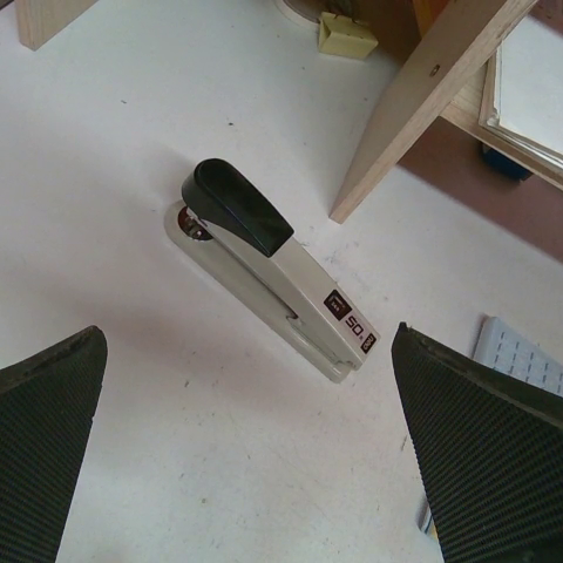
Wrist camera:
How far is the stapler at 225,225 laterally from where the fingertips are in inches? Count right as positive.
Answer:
-0.5
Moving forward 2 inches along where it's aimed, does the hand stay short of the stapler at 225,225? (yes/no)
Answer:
yes
